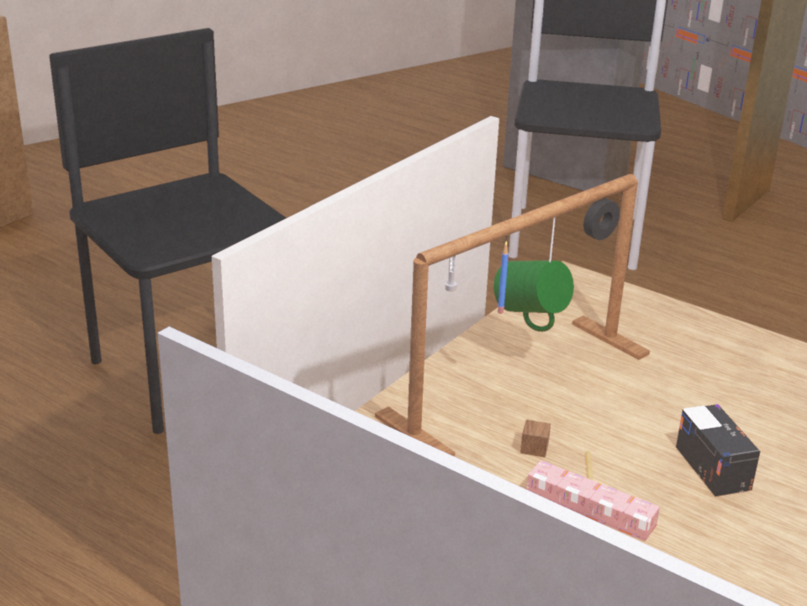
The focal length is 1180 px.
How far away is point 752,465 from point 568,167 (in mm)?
2588

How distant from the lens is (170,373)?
1.523 m

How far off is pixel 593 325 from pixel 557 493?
0.527m

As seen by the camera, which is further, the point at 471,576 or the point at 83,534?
the point at 83,534

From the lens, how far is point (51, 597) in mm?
2398

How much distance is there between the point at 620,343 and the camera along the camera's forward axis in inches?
83.87

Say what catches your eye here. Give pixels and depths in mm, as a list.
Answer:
- mug (536, 289): 1925 mm

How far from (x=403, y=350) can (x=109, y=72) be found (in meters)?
1.067

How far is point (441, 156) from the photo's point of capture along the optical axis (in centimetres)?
227.0

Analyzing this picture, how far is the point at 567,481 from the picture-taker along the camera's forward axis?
68.43 inches

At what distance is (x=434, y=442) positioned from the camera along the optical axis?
1.853 metres

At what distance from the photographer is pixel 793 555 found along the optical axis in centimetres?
166.5

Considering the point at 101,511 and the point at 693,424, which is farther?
the point at 101,511

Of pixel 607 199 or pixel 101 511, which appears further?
pixel 101 511

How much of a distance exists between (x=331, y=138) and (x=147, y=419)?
195.3 cm

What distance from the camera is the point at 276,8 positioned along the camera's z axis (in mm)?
4870

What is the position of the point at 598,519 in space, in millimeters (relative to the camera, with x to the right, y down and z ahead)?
(284, 315, 1710)

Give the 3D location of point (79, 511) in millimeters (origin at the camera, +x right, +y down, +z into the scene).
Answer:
(-725, 466, 2633)
